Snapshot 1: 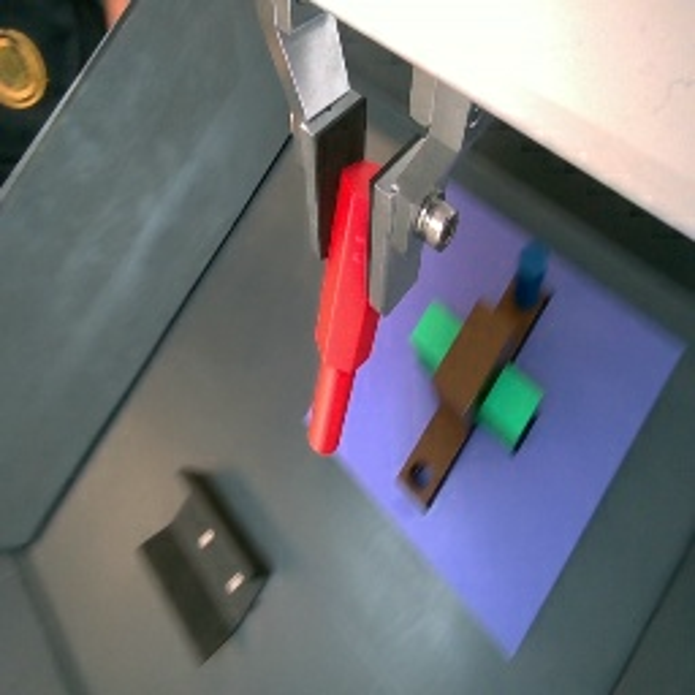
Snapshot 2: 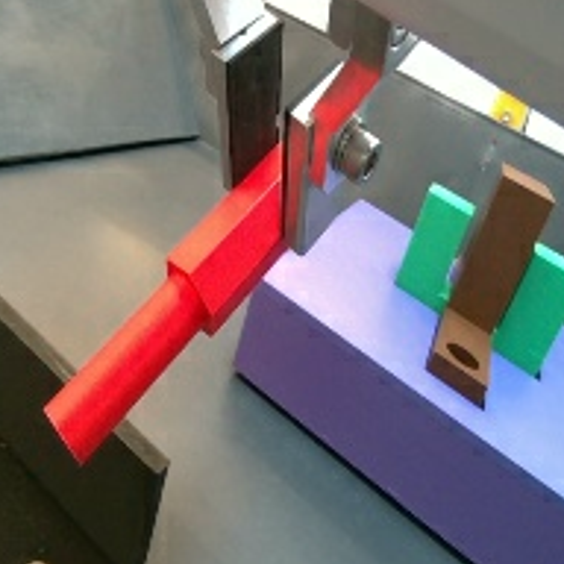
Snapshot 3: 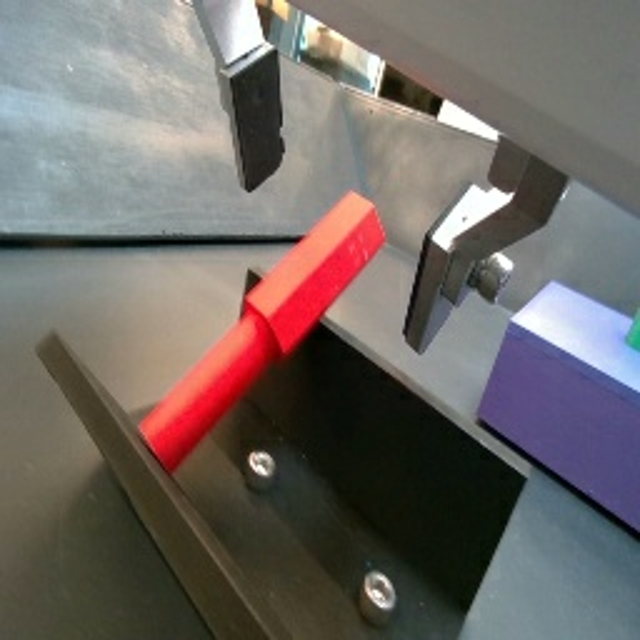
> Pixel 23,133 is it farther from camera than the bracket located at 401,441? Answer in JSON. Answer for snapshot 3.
{"answer": true}
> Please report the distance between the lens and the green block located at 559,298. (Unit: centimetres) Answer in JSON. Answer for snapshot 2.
{"answer_cm": 29.1}
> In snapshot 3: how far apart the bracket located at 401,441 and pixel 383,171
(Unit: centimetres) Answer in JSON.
{"answer_cm": 50.2}
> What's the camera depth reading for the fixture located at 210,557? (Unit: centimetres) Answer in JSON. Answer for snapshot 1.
{"answer_cm": 46.2}
